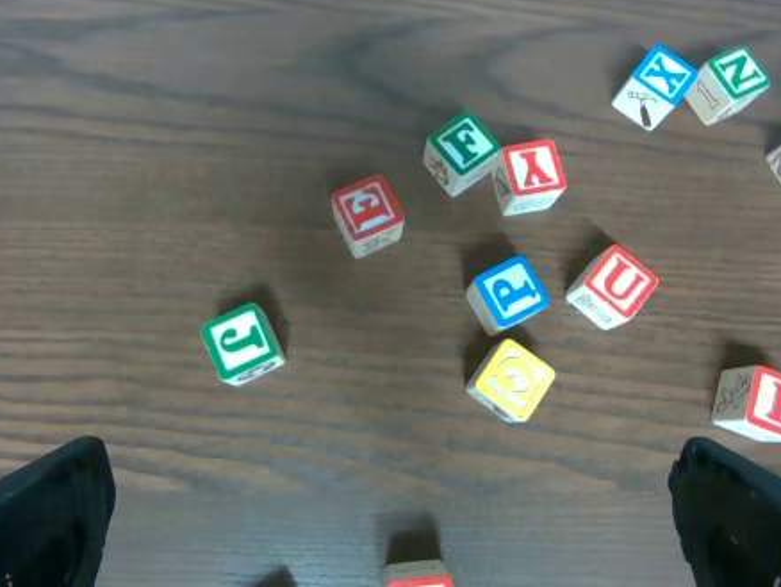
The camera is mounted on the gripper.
Which way should the wrist camera pan, left or right, to push the umbrella-marked cube @ 238,336 out of the image soonest?
Right

Between the claim that the umbrella-marked cube @ 238,336 is further left than the block @ 762,409 and the claim that the block @ 762,409 is further left than the umbrella-marked cube @ 238,336, which is mistaken, the second claim or the first claim?
The second claim

Viewed in portrait after an anticlockwise quarter-turn, does the block @ 762,409 lie toward the top or bottom?
Top

